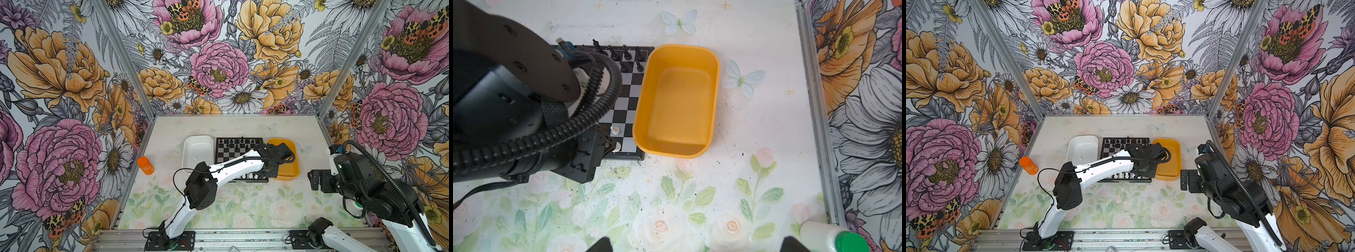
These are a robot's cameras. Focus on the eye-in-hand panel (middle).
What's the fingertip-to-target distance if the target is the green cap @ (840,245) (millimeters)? 287 millimeters
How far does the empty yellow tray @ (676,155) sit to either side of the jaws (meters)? Left 0.035 meters
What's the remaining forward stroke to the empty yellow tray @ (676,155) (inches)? 9.2 inches
